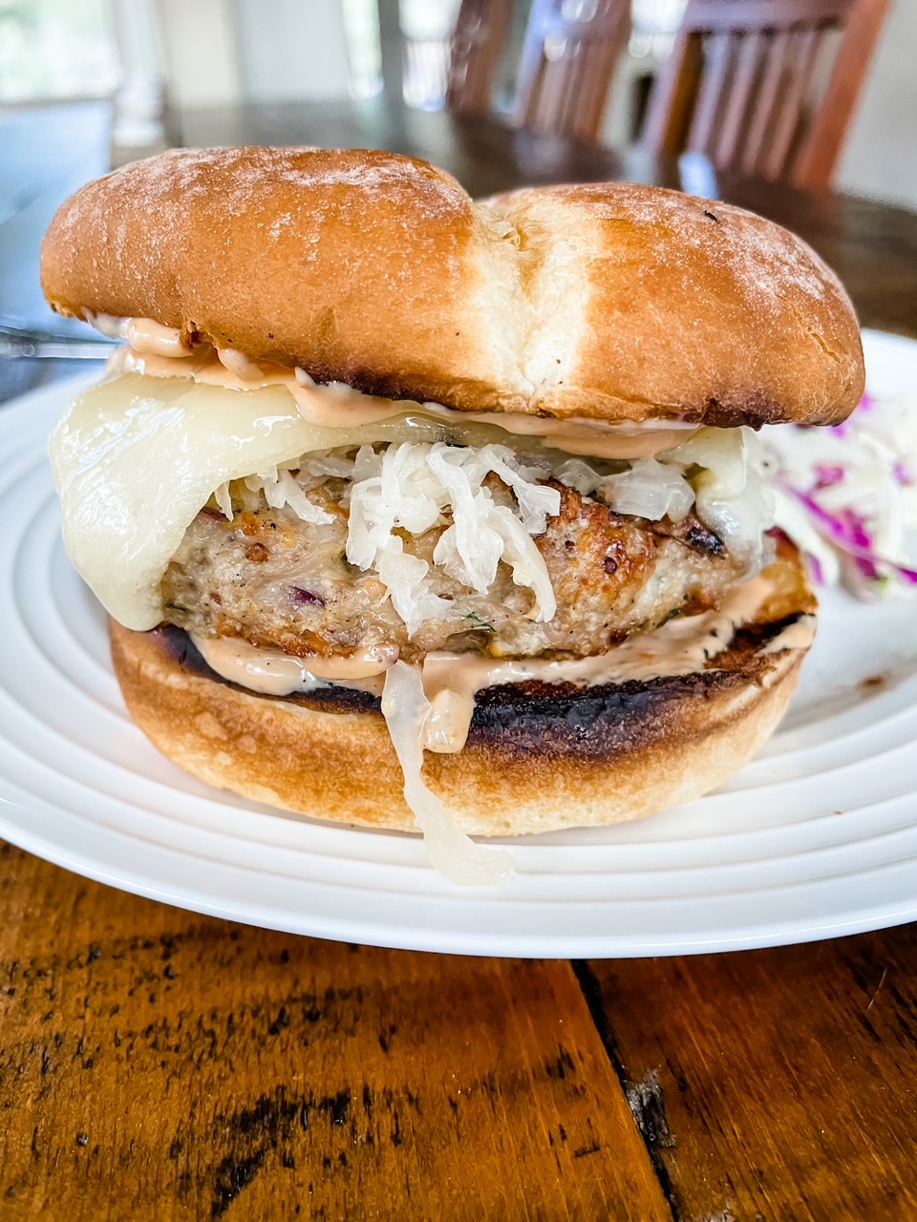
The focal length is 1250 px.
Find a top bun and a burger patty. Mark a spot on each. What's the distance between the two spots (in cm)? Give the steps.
Top bun: at (470, 288), depth ≈ 16.3 cm
Burger patty: at (358, 607), depth ≈ 18.4 cm
Difference in the image plane ≈ 4.4 cm
Depth difference = 18.4 - 16.3 = 2.1 cm
Distance = √(difference in the image plane² + depth difference²) = √(4.4² + 2.1²) = 4.9 cm
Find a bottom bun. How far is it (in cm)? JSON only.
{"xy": [501, 748], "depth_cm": 17.9}
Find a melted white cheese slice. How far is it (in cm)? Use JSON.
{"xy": [174, 472], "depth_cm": 17.8}
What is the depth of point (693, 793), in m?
0.189
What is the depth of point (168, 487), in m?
0.178
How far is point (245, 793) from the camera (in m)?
0.186
